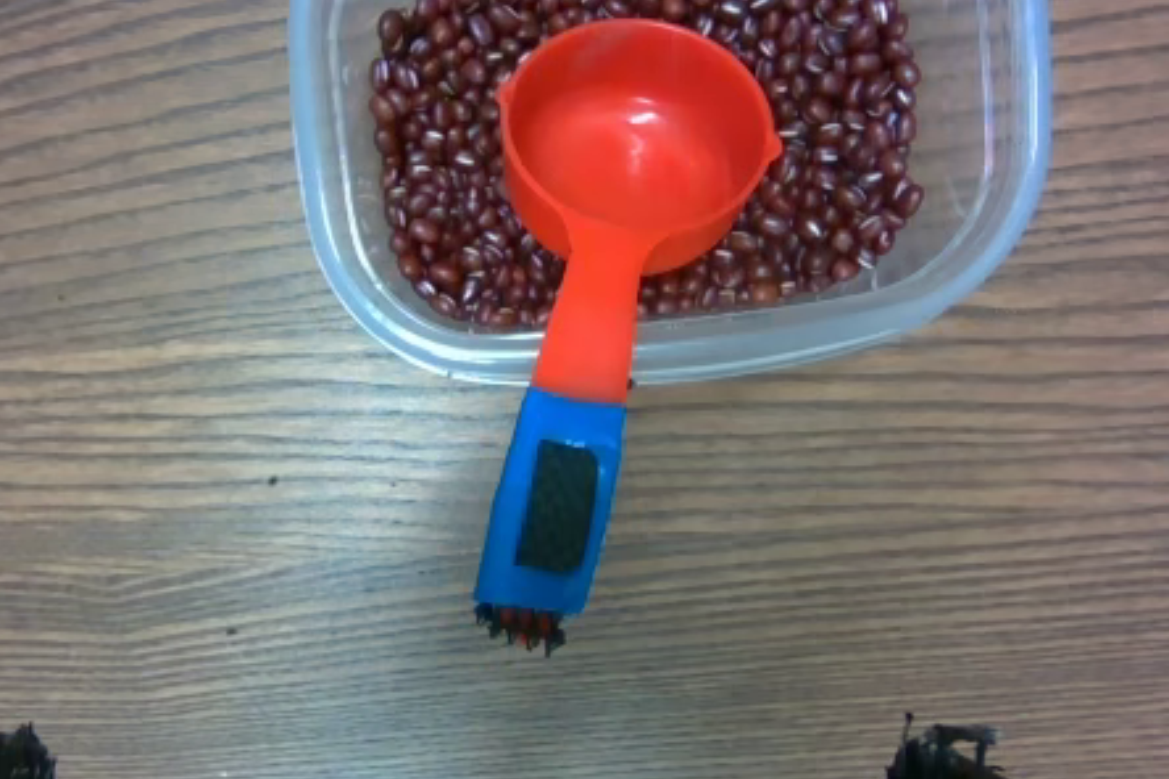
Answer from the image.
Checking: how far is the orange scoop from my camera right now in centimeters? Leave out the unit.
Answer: 23
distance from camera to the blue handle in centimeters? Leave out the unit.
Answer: 18
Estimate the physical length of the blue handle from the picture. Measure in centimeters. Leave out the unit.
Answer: 4
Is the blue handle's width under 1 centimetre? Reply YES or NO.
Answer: NO
